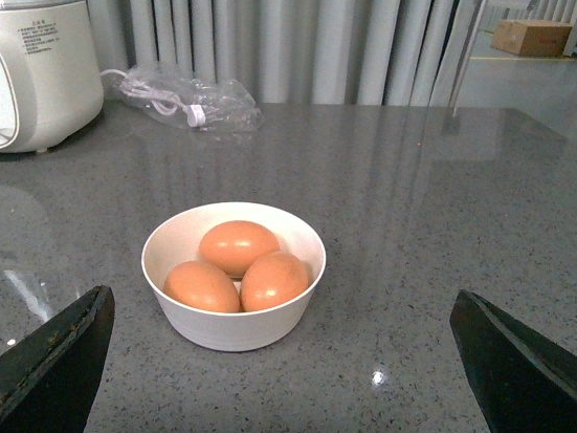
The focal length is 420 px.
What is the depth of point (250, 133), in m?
0.595
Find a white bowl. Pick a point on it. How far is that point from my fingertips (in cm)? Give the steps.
Where the fingertips would meet: pixel (275, 302), depth ~ 10.0 cm
White bowl: pixel (171, 245), depth ~ 29.7 cm
Forward = object depth - fingertip depth = 29.7 - 10.0 = 19.7 cm
Right of the fingertips ~ -5.9 cm
Down from the fingertips ~ 0.4 cm
Distance = sqrt(forward**2 + right**2 + down**2) = sqrt(19.7**2 + (-5.9)**2 + 0.4**2) = 20.6 cm
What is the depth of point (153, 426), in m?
0.220
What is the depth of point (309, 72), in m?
0.731
